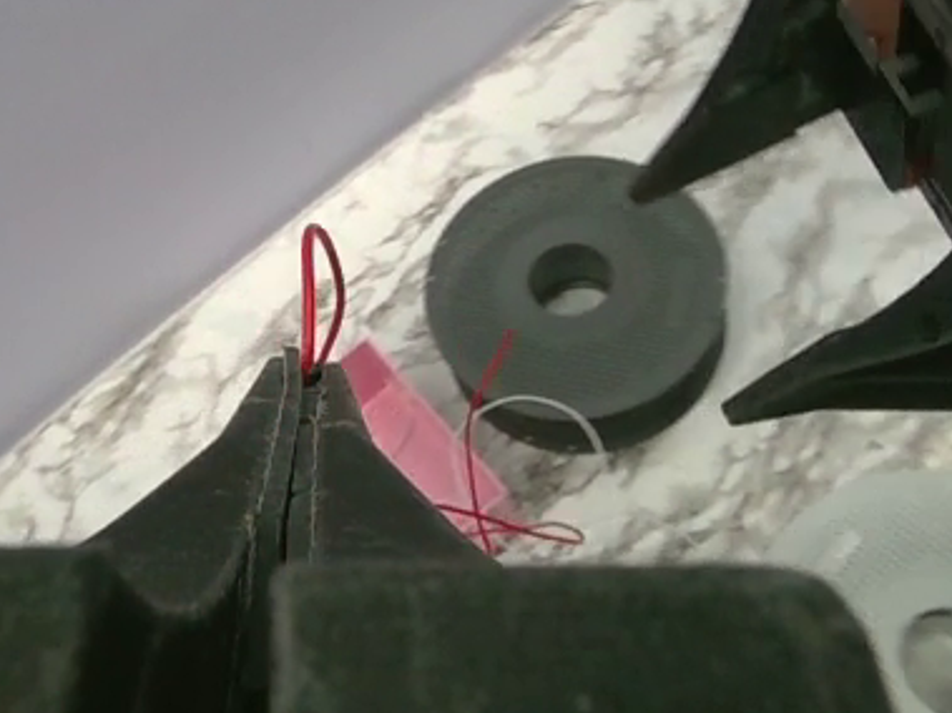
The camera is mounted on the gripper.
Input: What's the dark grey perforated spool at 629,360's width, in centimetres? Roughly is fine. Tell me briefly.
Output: roughly 20 cm
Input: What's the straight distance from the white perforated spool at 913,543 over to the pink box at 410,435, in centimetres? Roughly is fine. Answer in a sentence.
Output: It comes to 32 cm.
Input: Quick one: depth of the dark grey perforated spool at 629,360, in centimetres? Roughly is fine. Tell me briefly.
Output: Approximately 62 cm.
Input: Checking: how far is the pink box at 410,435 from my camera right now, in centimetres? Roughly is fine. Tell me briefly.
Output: Roughly 70 cm from the viewpoint.
